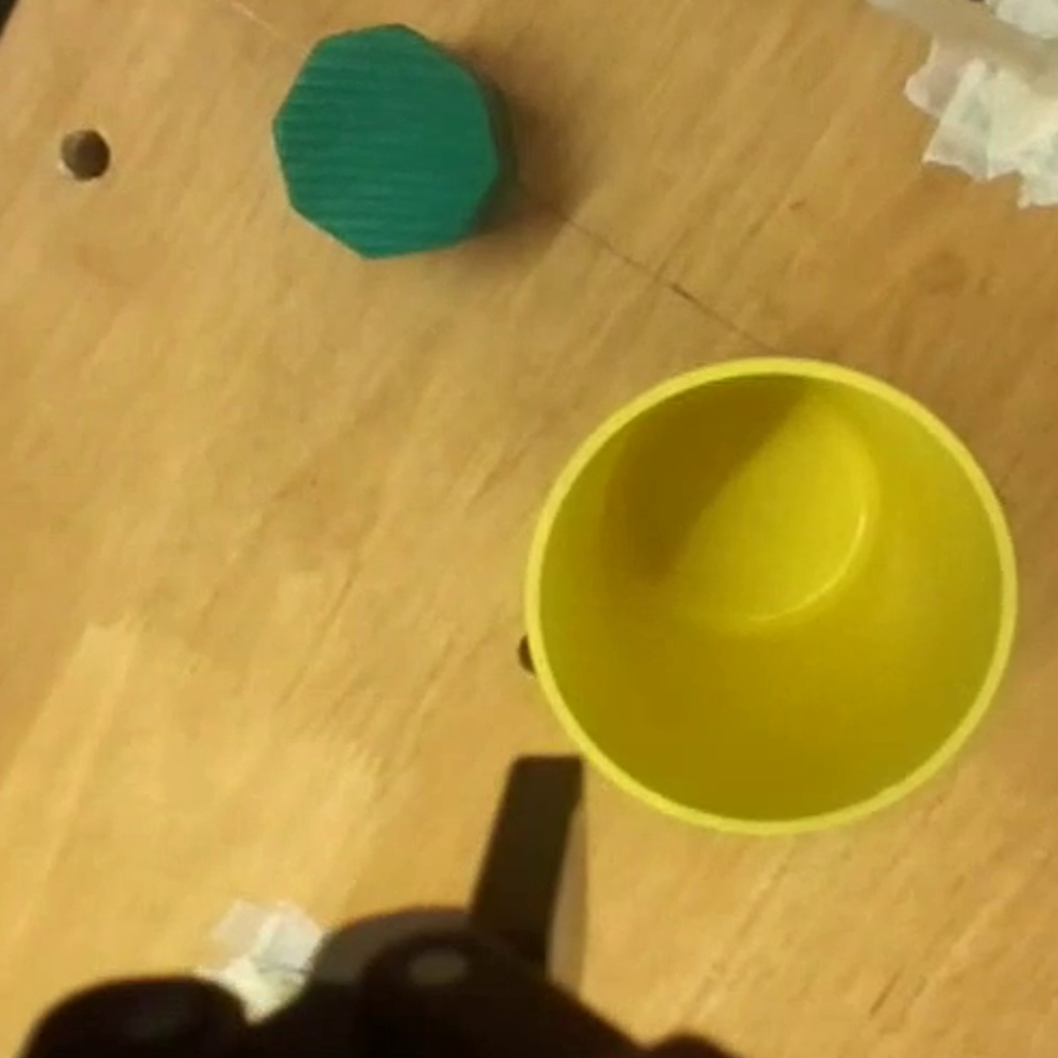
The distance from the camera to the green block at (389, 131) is 27.0 centimetres.
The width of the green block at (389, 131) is 3.9 centimetres.
